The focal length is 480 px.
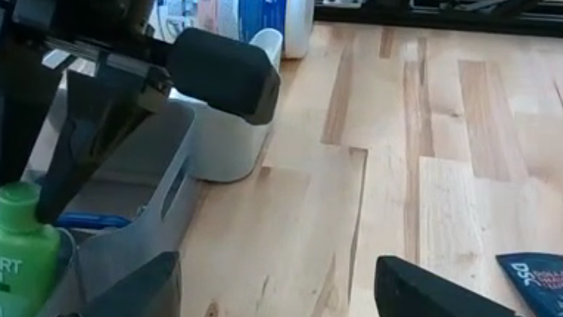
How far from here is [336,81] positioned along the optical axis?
1.729 ft

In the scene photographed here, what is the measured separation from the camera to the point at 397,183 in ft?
1.298

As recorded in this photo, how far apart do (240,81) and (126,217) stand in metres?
0.217

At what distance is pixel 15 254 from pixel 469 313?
20.0cm

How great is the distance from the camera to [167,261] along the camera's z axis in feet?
0.320

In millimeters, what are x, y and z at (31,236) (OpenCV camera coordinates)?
(-117, 36, 210)

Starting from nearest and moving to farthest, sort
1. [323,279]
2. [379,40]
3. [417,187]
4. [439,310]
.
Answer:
[439,310] < [323,279] < [417,187] < [379,40]

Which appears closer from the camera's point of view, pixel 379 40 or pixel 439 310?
pixel 439 310

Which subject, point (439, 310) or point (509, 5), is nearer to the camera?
point (439, 310)

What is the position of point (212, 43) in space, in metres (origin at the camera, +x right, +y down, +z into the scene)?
(-0.026, -0.043, 0.180)

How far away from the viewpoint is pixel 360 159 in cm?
42.0

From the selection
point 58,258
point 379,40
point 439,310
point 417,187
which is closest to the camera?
point 439,310

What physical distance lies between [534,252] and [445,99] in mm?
207

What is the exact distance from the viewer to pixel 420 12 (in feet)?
2.072

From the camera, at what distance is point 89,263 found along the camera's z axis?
0.781ft

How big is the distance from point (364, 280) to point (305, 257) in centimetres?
4.2

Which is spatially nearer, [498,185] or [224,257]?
[224,257]

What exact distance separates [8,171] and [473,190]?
332mm

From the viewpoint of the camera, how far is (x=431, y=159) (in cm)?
42.2

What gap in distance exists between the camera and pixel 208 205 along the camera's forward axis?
369 millimetres

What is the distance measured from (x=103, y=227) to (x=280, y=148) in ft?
0.564

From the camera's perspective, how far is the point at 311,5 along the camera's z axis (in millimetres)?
556

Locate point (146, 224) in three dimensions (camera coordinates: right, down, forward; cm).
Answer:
(-7.8, 3.8, 26.6)
